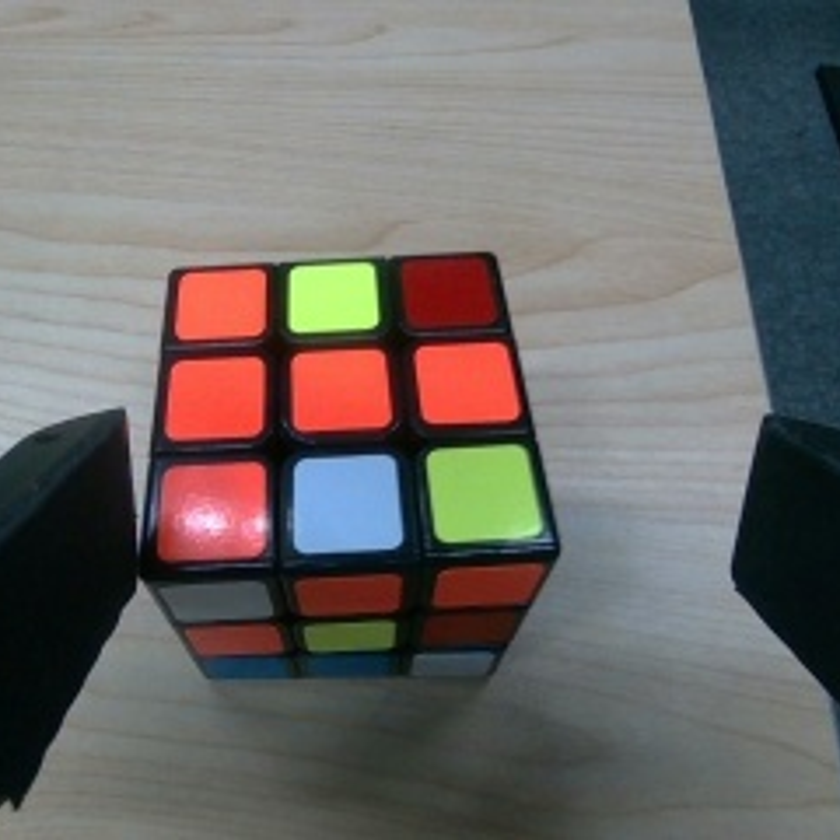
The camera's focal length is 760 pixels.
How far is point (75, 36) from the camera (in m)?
0.266
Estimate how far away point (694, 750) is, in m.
0.139
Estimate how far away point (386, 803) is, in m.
0.135
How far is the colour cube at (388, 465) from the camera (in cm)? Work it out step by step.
Real size ≈ 5.2 cm
Opposite edges: (153, 472), (541, 462)
Size in pixels = √((541 − 153)² + (472 − 462)²) = 388 px
Depth = focal length × real size ÷ size in pixels = 760 × 5.2 ÷ 388 = 10.2 cm
